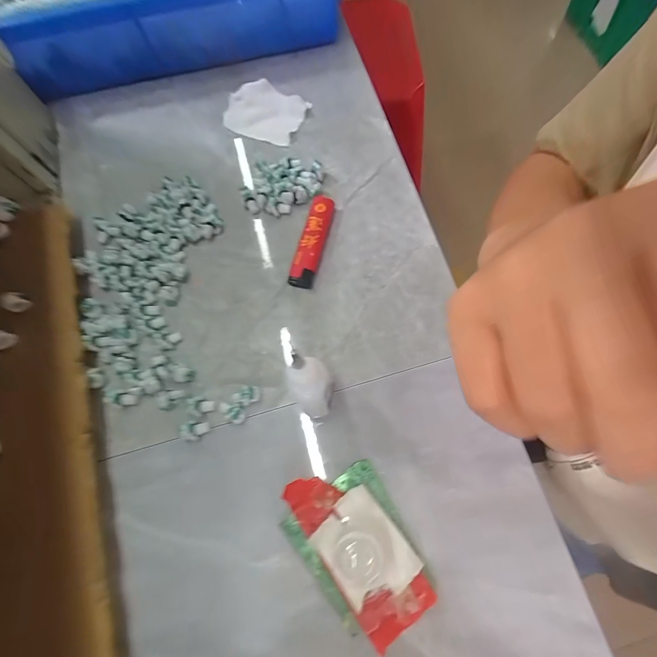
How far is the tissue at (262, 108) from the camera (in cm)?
30.6
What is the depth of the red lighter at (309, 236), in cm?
26.9
